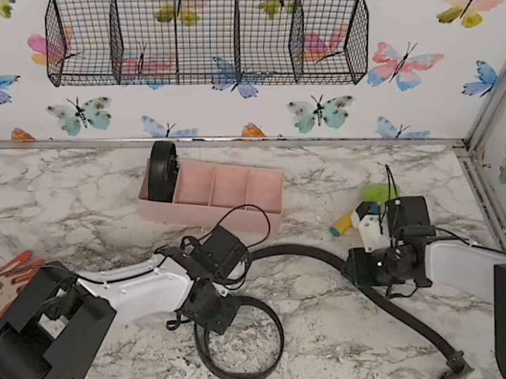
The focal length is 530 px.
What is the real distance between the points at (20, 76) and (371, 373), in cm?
90.2
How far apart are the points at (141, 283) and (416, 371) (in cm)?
55.7
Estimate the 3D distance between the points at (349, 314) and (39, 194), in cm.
68.0
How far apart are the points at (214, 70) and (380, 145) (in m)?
0.436
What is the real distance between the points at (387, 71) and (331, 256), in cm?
42.8
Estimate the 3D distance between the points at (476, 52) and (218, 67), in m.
0.523
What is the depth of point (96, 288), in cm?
55.3
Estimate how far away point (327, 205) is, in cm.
112.4
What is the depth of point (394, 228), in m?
0.834
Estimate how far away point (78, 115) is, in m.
1.229
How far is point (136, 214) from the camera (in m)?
1.103
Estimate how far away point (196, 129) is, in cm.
126.5
